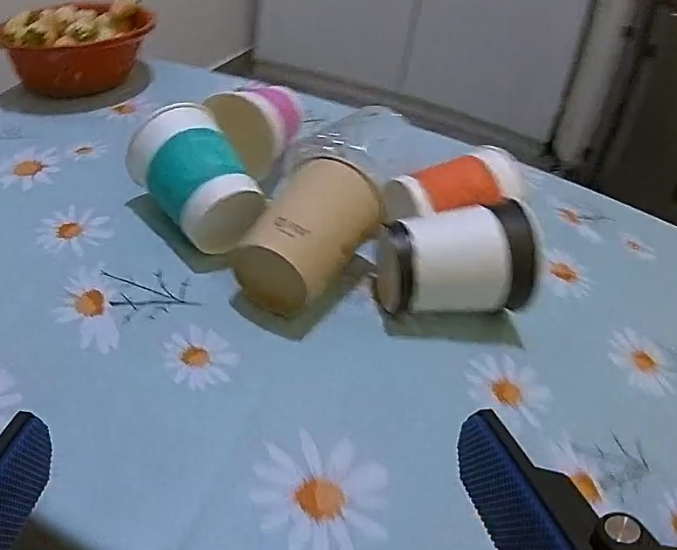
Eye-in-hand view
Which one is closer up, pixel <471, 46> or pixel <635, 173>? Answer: Pixel <635, 173>, by the look of it.
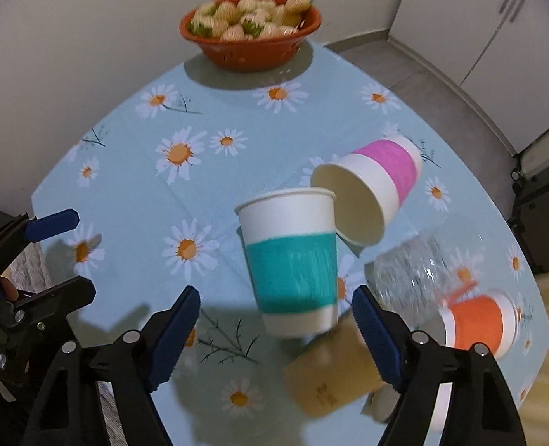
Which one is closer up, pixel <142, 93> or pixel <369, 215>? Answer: Pixel <369, 215>, by the look of it.
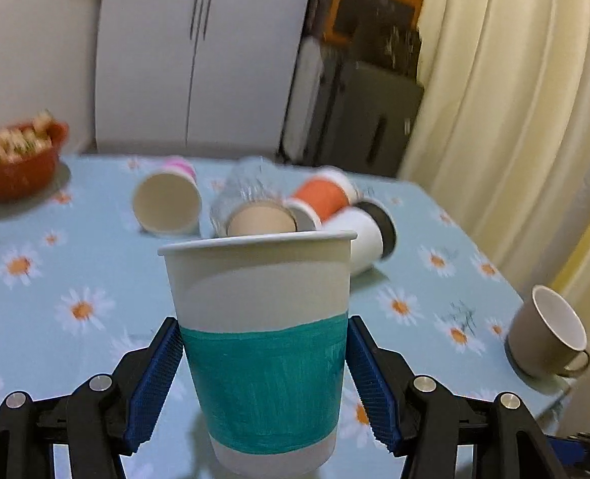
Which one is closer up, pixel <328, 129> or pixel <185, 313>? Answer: Pixel <185, 313>, by the look of it.
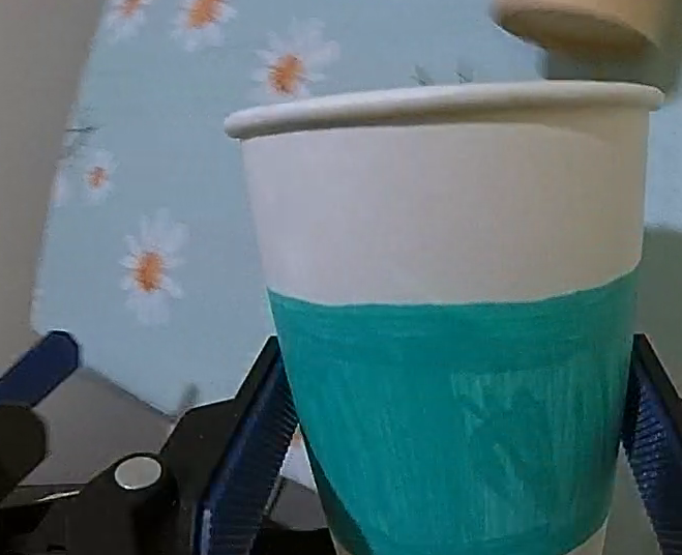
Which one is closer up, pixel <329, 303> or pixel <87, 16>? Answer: Pixel <329, 303>, by the look of it.
